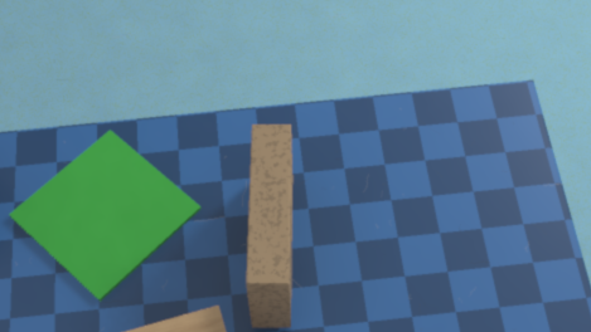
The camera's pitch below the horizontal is 60 degrees.
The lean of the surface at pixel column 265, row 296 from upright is 0 degrees.
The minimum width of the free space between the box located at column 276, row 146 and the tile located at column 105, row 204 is 0.043 m.
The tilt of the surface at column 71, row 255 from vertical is 90 degrees.
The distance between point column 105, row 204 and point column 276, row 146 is 0.155 m.
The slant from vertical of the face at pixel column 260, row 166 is 90 degrees.
